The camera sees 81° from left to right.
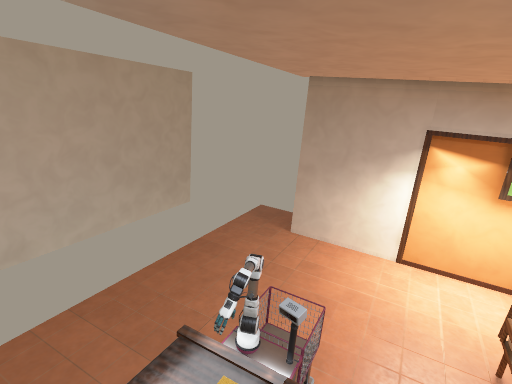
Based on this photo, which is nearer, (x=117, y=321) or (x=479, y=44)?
(x=479, y=44)

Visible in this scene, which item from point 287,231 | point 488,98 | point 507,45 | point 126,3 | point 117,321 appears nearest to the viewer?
point 126,3

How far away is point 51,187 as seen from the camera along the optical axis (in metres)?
4.433

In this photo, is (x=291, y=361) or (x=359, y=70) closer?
(x=291, y=361)

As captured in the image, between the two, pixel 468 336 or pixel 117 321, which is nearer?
pixel 117 321

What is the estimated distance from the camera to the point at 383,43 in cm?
227.9

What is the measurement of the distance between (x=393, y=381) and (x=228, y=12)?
3.422 m

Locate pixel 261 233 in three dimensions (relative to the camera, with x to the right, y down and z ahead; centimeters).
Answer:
(10.7, 81.1, 588.9)

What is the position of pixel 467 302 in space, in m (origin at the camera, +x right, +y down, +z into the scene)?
(2.965, 1.549, 4.225)

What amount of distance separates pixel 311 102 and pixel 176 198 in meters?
3.652

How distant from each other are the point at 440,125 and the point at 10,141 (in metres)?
5.929

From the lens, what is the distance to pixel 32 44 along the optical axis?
3865mm

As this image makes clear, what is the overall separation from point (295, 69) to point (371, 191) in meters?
2.378

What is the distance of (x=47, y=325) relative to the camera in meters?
3.210

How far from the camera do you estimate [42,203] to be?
4369 mm

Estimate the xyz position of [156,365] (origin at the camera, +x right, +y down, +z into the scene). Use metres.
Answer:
(-0.587, 1.024, 1.779)

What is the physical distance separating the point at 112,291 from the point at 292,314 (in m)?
2.972

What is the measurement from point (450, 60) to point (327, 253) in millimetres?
3471

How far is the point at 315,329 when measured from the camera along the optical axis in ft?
7.428

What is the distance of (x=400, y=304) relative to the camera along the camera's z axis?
4057 mm

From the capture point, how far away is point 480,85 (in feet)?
13.606

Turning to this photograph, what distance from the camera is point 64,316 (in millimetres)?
3355

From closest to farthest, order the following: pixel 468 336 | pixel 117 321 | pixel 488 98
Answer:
pixel 117 321 → pixel 468 336 → pixel 488 98
